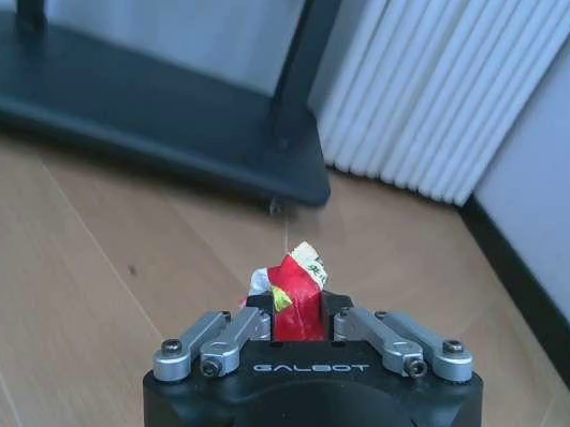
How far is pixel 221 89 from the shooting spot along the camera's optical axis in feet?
2.971

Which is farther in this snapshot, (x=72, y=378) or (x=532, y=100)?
(x=532, y=100)

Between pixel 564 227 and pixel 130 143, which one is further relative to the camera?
pixel 564 227

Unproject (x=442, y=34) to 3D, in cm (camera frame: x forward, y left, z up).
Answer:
(79.7, -30.1, 34.2)

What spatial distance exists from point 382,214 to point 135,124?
1.690ft

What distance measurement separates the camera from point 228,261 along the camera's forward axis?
0.589 meters

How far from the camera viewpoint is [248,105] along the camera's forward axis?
2.873 feet

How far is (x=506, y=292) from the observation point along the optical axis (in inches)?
30.97

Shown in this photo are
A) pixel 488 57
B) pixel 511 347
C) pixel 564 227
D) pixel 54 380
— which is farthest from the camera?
pixel 488 57

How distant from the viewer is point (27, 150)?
2.070 feet

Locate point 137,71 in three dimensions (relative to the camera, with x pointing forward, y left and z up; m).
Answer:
(0.823, 0.293, 0.284)

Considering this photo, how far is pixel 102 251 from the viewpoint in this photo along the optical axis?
519mm

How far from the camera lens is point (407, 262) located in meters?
0.758

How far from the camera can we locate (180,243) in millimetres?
584

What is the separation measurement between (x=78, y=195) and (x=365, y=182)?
615 mm

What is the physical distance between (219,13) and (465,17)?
0.508 m

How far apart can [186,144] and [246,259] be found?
0.655 ft
